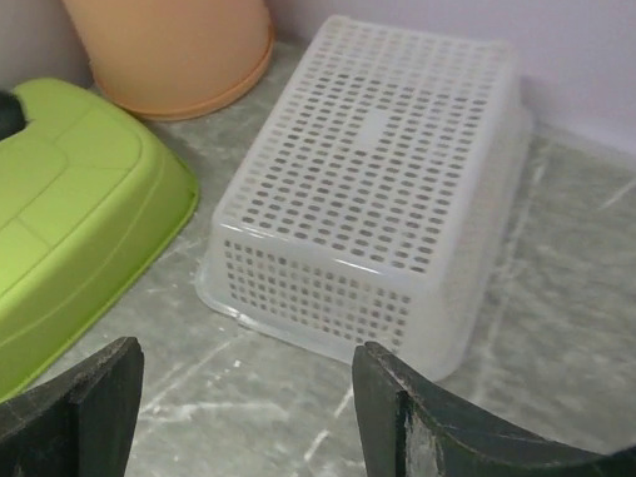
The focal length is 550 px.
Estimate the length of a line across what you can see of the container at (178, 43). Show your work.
True span ≈ 21.7 cm
Opposite edges: (88, 53), (271, 53)
Span in pixels = 271 - 88 = 183 px
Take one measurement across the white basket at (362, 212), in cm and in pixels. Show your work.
True span ≈ 32.3 cm
Opposite edges: (318, 352), (417, 32)
Span in pixels = sqrt((417 - 318)^2 + (352 - 32)^2) = 335 px
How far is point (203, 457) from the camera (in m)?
0.47
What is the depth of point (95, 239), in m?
0.51
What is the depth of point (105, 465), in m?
0.11
